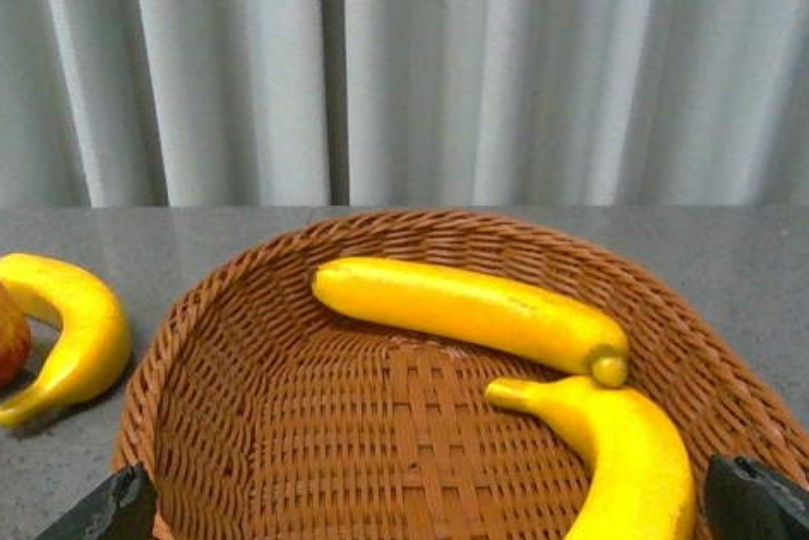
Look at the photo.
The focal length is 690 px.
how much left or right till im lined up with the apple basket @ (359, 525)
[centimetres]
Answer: Left 0.6 cm
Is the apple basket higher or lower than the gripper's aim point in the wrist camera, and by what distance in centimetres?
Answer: Down 14.5 cm
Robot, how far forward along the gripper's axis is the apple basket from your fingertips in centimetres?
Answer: 12.8 cm
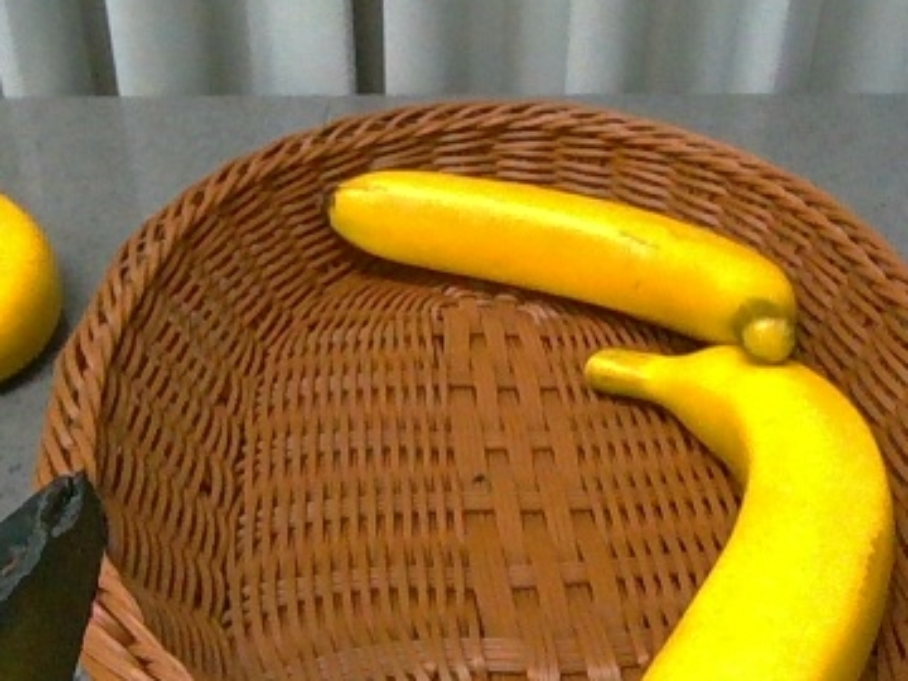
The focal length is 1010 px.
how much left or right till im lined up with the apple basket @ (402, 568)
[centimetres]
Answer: Left 0.6 cm
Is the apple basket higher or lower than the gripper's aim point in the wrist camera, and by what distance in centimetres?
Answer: Down 14.5 cm
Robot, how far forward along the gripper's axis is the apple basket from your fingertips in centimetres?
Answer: 12.6 cm
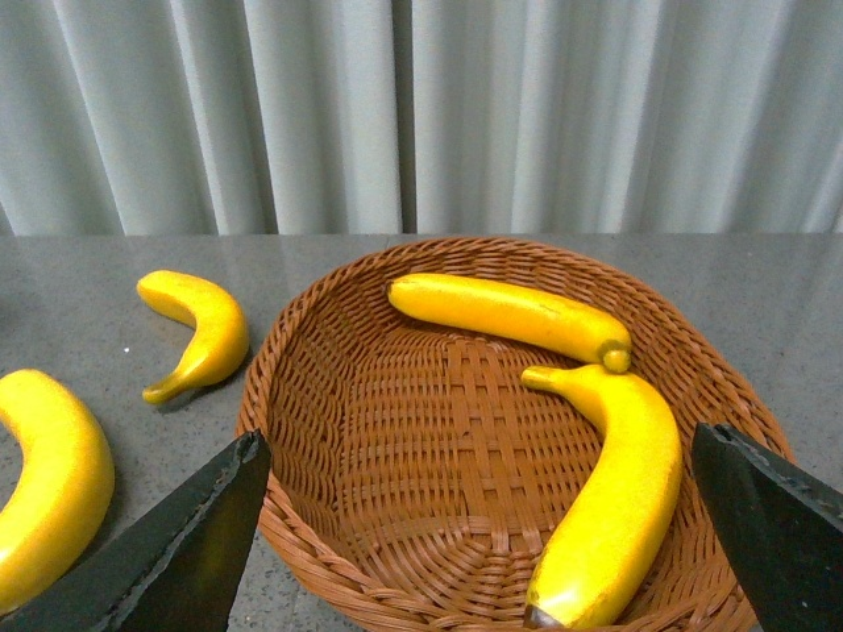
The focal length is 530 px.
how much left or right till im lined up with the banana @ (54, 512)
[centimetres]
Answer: Left 17.6 cm
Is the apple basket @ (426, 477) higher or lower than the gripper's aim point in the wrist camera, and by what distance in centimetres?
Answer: Down 14.5 cm
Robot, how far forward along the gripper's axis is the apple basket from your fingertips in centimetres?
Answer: 12.8 cm
